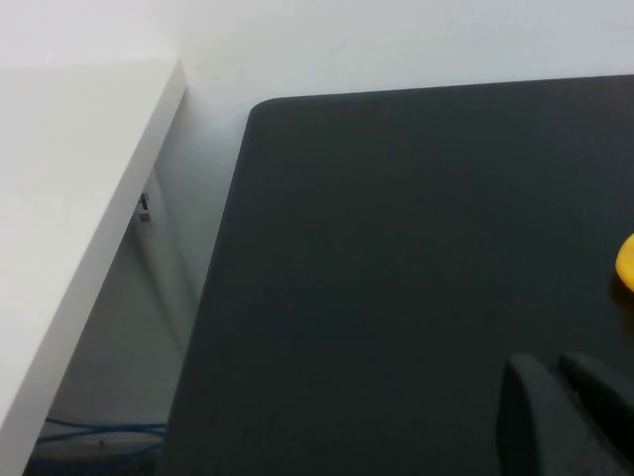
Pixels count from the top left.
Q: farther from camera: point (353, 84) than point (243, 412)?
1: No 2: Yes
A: 2: Yes
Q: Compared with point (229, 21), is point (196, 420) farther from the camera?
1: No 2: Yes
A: 1: No
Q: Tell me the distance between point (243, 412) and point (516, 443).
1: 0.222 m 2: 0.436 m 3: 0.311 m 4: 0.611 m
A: 3: 0.311 m
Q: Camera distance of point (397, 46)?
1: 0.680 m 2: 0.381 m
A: 1: 0.680 m
